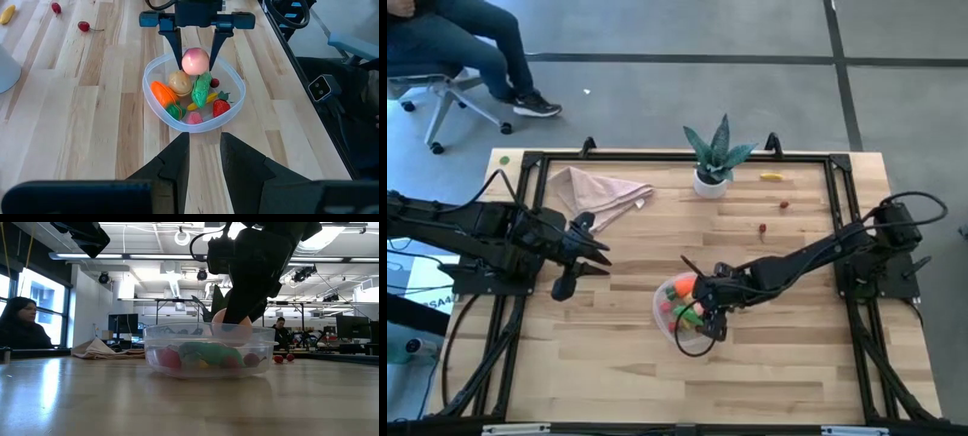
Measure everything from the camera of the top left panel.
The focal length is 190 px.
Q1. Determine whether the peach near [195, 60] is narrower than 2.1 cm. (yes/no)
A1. no

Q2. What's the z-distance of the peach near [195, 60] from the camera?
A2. About 32.5 cm.

